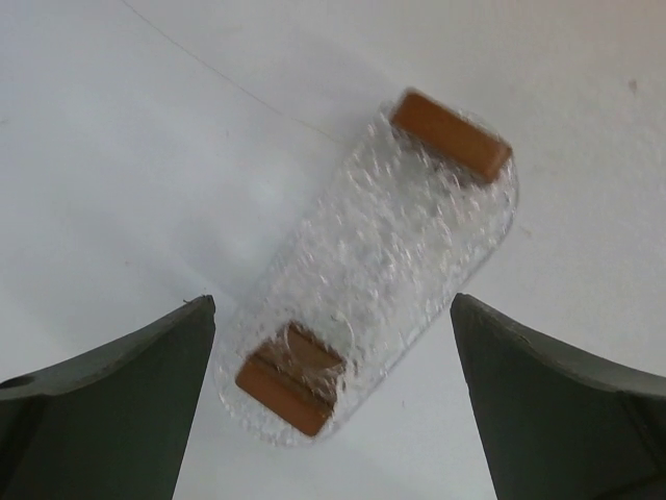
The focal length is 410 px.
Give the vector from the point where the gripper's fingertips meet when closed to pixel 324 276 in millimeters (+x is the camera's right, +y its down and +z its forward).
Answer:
(-7, -1, 149)

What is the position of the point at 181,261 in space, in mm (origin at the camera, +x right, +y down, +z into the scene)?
(-123, 7, 323)

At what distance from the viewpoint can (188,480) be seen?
1.159ft

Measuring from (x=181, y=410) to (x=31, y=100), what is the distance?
33.7 cm

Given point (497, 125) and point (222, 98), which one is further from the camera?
point (222, 98)

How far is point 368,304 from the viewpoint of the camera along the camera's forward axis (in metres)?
0.293

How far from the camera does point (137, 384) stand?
9.6 cm

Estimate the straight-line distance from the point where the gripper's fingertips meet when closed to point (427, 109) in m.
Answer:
0.108

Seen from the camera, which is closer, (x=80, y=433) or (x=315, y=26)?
(x=80, y=433)

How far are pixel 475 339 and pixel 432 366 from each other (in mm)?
171

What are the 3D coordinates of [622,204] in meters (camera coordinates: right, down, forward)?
(0.179, -0.030, 0.251)

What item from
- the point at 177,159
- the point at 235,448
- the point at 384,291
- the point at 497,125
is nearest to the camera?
the point at 497,125

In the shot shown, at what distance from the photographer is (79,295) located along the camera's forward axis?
13.71 inches

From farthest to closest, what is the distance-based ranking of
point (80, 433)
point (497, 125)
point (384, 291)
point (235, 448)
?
point (235, 448) > point (384, 291) > point (497, 125) > point (80, 433)

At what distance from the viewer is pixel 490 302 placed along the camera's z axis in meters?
0.277

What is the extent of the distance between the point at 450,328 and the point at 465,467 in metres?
0.107

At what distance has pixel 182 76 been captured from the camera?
0.300 meters

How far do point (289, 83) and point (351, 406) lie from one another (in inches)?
9.46

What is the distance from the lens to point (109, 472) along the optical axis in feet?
0.279

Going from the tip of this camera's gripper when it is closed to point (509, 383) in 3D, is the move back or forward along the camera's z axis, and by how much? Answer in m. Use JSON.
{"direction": "back", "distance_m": 0.044}

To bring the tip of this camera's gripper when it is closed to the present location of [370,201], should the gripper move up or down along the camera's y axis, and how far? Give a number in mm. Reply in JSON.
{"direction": "up", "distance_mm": 53}

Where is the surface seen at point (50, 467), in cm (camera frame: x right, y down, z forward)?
(-4.8, 3.6, 6.7)

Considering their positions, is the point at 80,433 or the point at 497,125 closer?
the point at 80,433

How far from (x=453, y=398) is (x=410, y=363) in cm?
4.0

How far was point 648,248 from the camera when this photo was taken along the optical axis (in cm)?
25.2

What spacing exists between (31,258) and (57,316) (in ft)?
0.180

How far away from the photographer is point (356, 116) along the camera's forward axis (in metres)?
0.278
